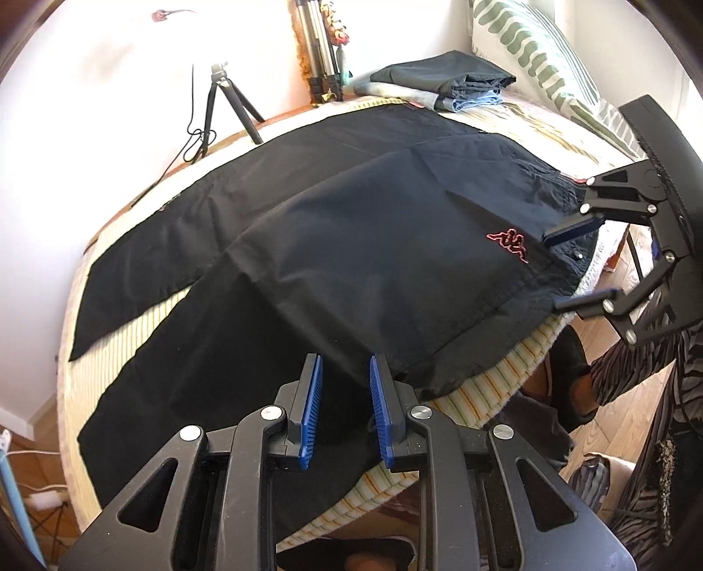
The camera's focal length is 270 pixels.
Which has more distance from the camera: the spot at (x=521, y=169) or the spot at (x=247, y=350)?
spot at (x=521, y=169)
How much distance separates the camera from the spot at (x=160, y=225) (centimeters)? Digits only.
29.0
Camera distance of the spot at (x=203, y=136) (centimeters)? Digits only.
40.1
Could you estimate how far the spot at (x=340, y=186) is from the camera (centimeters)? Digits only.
20.3
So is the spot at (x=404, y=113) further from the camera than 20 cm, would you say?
yes
